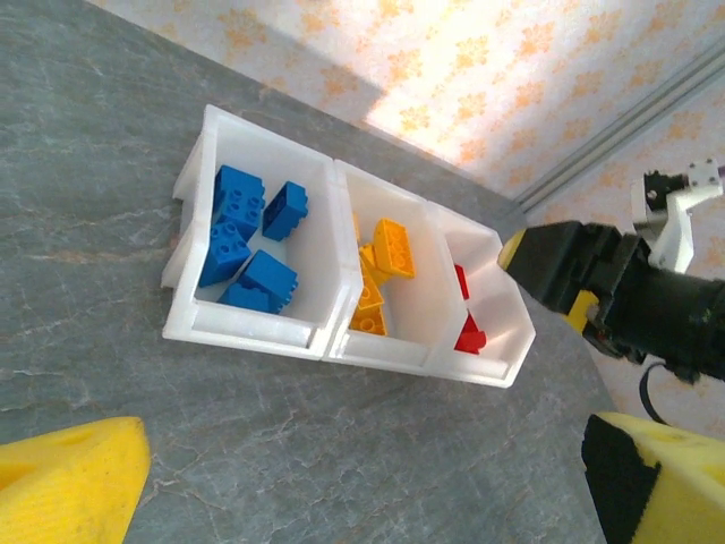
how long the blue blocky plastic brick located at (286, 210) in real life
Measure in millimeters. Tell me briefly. Looks like 56 mm.
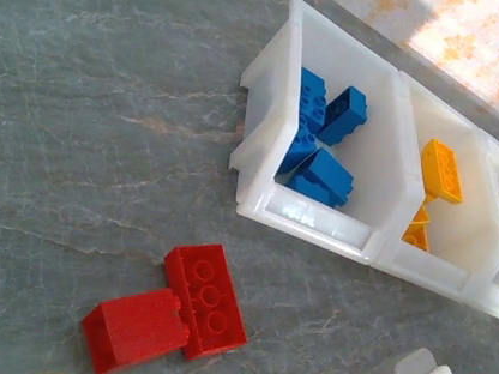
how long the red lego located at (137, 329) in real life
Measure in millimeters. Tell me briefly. Looks like 47 mm.
